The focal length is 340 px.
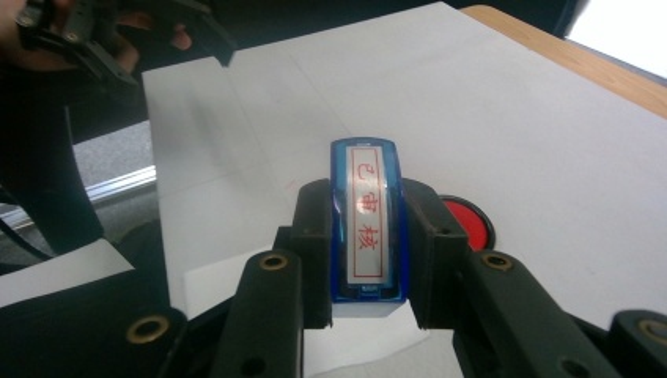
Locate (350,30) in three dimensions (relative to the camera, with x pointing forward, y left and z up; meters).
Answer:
(0.526, -0.027, 0.243)

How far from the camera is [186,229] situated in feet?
0.960

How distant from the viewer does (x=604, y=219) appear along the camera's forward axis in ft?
0.907

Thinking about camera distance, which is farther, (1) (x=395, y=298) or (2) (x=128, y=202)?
(2) (x=128, y=202)

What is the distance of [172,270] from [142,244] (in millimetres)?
142

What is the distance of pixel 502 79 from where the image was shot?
41.9 cm

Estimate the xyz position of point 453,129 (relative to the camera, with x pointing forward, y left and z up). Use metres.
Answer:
(0.361, -0.128, 0.062)

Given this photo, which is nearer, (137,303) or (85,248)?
(137,303)

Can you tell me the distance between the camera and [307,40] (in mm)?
514

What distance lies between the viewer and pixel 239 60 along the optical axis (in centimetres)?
48.2

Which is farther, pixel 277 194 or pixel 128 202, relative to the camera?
pixel 128 202

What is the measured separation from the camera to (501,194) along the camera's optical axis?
0.300 metres

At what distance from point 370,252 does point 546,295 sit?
0.040m

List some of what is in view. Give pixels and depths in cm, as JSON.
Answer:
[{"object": "blue stamp", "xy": [367, 229], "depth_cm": 9.1}]

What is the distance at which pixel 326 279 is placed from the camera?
77mm

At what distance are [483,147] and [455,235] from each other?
0.981ft

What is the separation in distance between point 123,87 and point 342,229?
223mm

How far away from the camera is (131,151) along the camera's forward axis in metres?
1.396
